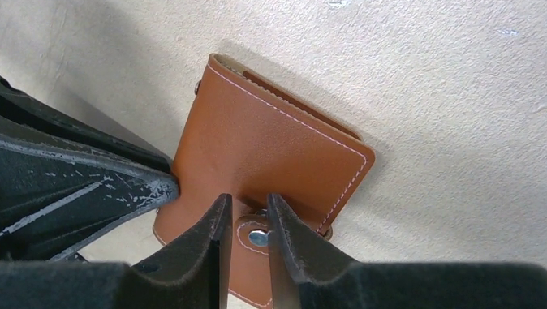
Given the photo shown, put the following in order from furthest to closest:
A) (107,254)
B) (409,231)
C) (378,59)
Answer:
1. (107,254)
2. (409,231)
3. (378,59)

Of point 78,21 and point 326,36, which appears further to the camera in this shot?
point 78,21

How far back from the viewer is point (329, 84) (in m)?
0.14

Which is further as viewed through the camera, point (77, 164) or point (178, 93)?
point (178, 93)

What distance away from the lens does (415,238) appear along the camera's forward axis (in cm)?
15.2

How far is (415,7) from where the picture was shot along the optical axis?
0.12m

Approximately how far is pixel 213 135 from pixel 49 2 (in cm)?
11.6

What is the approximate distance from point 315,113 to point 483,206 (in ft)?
0.24

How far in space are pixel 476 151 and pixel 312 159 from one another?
0.06 metres

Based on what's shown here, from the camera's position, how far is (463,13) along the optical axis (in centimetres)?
11.8

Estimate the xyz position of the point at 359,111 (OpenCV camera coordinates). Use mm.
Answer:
(34, -17, 142)

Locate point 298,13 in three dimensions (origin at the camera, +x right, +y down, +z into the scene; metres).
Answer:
(0.009, -0.054, 0.136)

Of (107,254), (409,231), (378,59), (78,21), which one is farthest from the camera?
(107,254)

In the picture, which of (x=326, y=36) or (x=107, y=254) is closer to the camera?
(x=326, y=36)

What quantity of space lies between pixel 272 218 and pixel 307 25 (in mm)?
74

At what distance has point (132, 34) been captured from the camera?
0.548ft

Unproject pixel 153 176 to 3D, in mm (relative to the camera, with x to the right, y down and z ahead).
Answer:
(-54, 10, 156)

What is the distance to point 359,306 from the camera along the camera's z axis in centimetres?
3.7

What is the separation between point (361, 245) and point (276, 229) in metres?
0.07

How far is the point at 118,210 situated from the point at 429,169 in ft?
0.44

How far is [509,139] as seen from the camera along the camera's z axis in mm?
126

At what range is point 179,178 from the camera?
0.17 meters

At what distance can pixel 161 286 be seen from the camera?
1.65 inches
